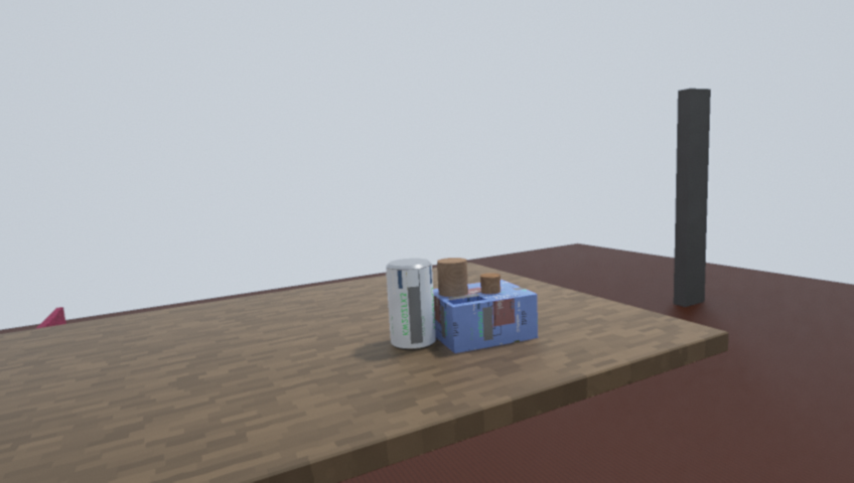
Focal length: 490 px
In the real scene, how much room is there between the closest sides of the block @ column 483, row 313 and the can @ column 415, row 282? 0.005 m.
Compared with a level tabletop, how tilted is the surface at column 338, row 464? 90°.
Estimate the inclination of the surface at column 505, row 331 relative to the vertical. 0°.
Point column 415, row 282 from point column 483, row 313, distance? 0.105 m.
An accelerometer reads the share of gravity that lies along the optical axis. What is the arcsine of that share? 8°.
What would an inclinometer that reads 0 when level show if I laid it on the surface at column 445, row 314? 90°.
